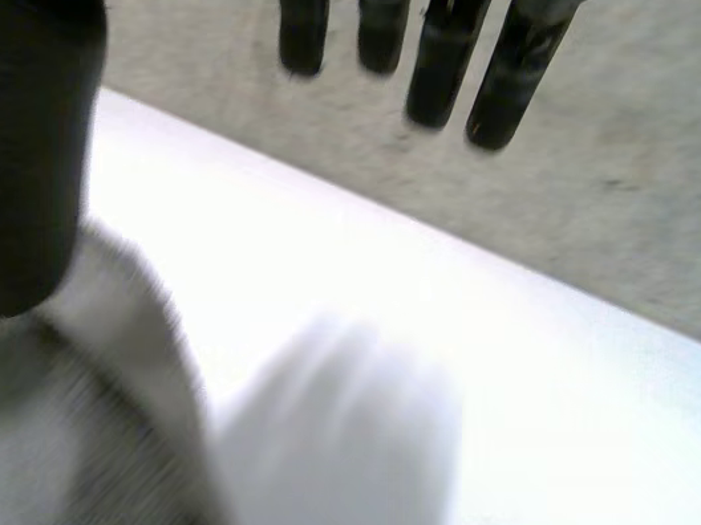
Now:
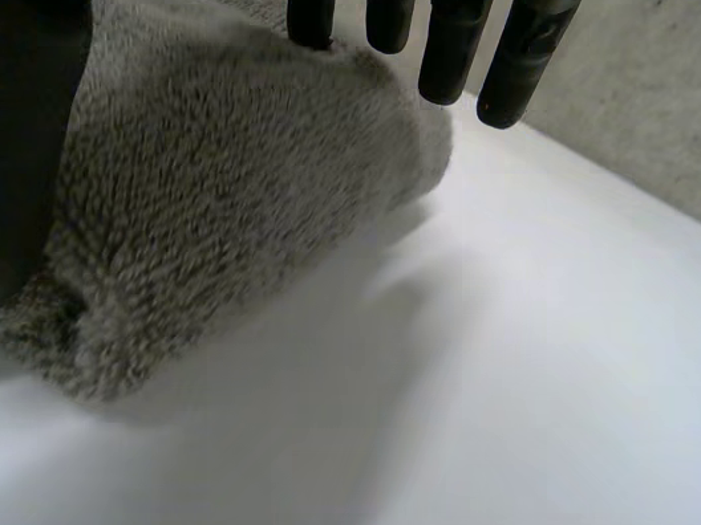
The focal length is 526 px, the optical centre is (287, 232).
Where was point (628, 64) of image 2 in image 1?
[323, 89]
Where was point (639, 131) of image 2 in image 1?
[346, 145]
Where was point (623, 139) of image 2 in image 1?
[336, 154]
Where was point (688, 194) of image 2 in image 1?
[393, 193]
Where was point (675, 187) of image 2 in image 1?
[382, 189]
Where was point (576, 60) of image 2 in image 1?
[285, 91]
